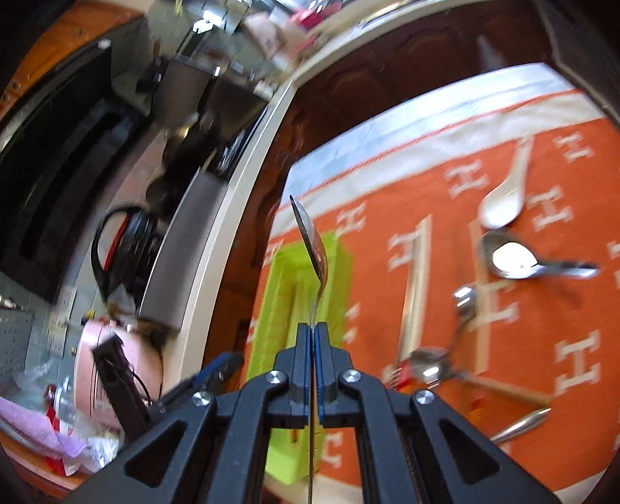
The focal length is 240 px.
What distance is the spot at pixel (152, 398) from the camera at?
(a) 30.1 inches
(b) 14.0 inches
b
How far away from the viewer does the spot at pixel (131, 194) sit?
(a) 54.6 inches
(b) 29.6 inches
b
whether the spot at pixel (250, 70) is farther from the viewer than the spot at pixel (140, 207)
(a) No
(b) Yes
b
